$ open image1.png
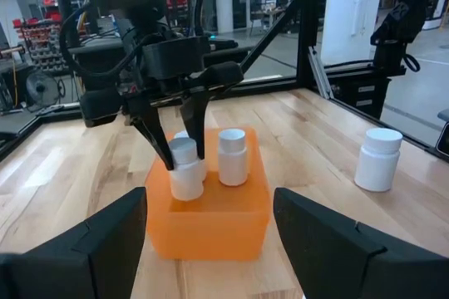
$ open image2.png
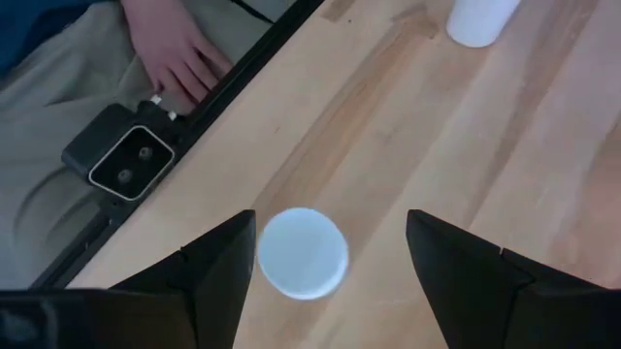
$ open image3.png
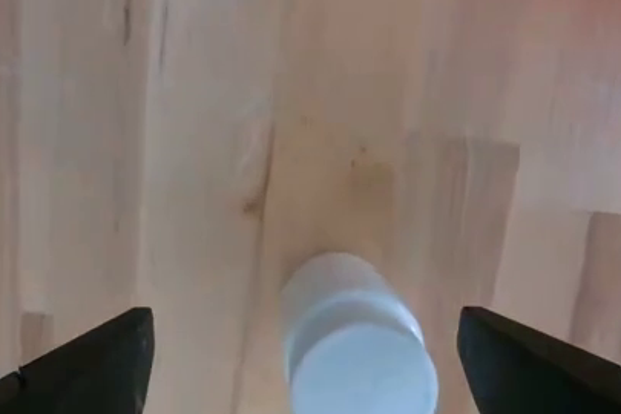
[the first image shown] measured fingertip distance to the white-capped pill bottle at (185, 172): 20.8 cm
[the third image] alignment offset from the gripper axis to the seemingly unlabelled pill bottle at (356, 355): right: 0.9 cm, down: 0.8 cm
